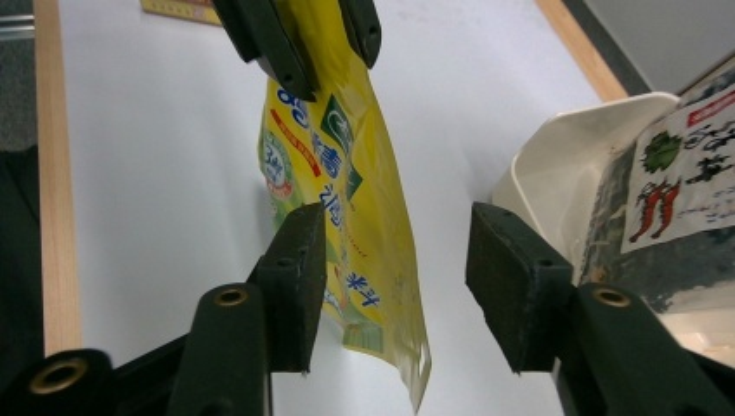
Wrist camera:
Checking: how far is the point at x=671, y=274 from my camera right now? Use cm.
19.9 centimeters
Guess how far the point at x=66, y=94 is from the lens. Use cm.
29.8 centimeters
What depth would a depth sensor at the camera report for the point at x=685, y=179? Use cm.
21.4 centimeters
